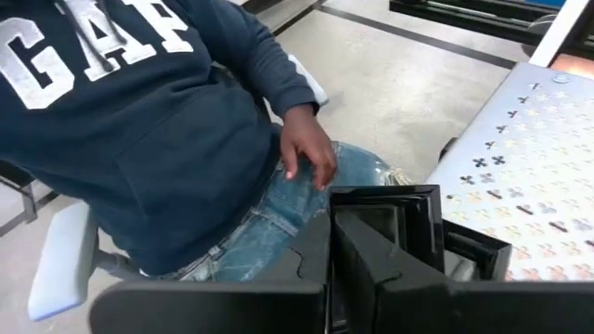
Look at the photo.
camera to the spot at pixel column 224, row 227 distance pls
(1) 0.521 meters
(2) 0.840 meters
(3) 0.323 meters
(1)
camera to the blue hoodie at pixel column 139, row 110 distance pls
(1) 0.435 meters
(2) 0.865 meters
(1)
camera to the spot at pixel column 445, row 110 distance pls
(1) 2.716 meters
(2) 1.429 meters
(2)
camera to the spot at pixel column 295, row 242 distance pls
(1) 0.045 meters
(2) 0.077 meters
(2)
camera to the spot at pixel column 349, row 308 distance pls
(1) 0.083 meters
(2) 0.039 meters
(1)
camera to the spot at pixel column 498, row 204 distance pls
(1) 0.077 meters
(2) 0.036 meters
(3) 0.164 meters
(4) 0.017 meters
(3)
